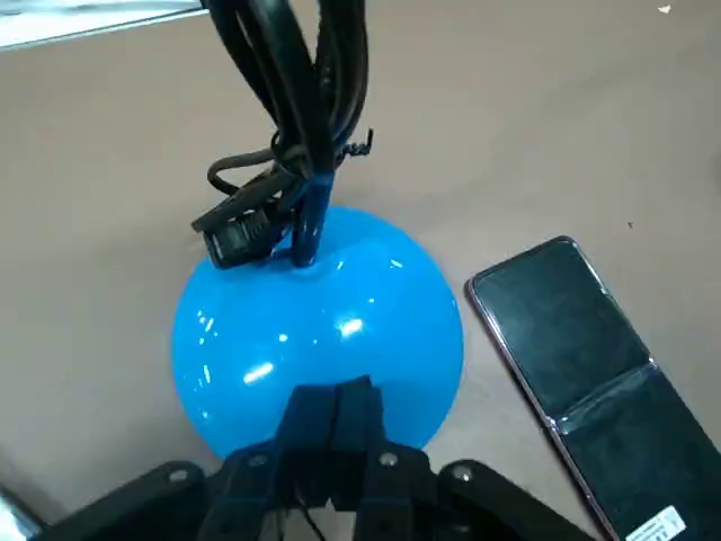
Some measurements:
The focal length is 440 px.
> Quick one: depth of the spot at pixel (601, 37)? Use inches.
12.9 in
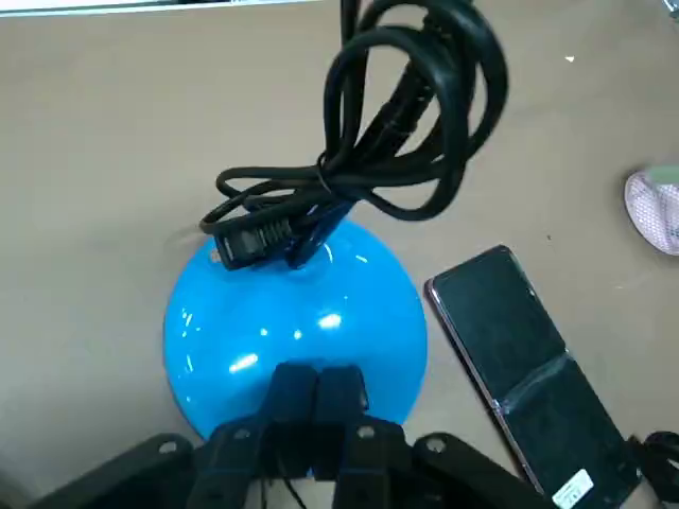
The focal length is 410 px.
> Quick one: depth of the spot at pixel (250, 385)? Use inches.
7.7 in
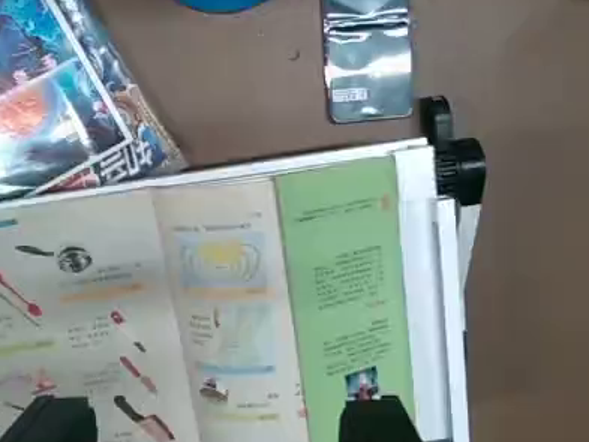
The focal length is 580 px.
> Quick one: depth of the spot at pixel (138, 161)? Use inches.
20.1 in
